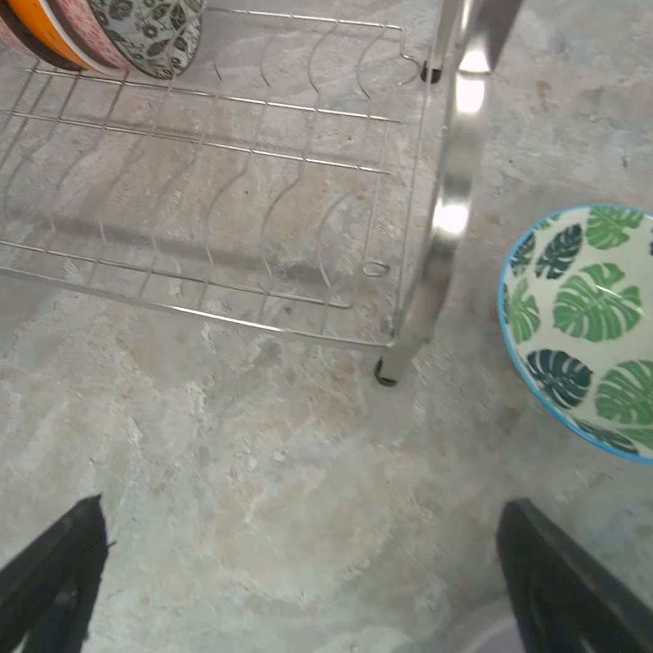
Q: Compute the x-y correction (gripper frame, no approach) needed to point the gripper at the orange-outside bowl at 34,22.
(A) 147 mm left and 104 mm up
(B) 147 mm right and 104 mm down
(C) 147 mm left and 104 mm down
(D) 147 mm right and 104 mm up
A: (A) 147 mm left and 104 mm up
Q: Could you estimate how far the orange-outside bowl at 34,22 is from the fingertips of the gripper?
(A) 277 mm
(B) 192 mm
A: (A) 277 mm
